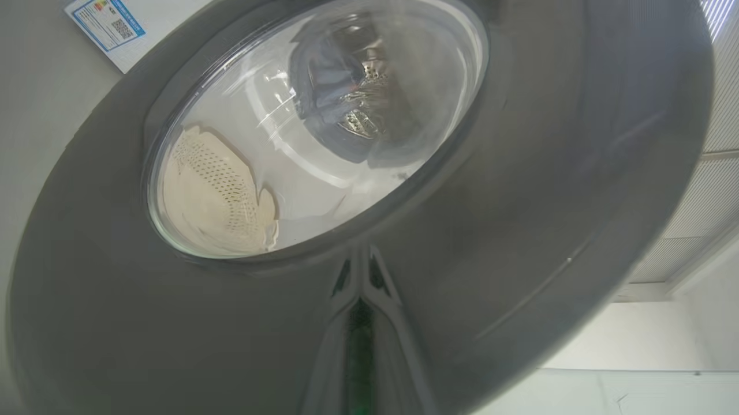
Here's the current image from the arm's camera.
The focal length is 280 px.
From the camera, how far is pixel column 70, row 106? 420 millimetres.
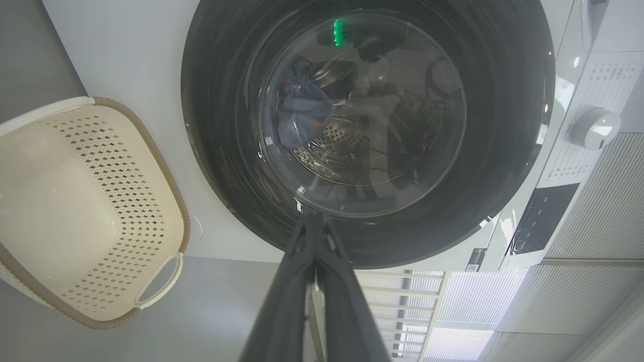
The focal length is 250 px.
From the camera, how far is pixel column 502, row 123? 289 millimetres.
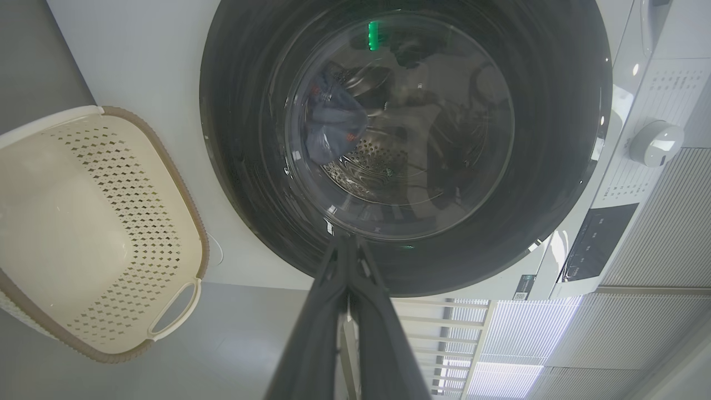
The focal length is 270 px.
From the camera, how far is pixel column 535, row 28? 248 millimetres.
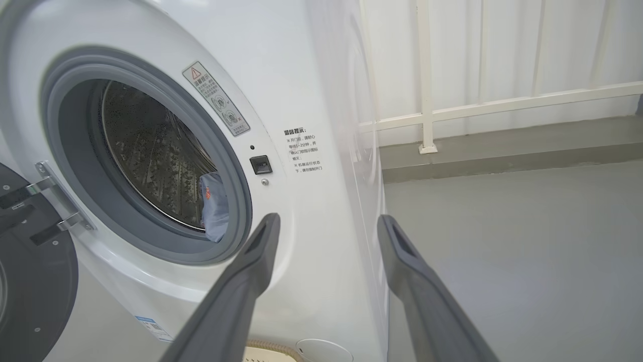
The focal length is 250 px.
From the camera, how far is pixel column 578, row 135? 834 millimetres.
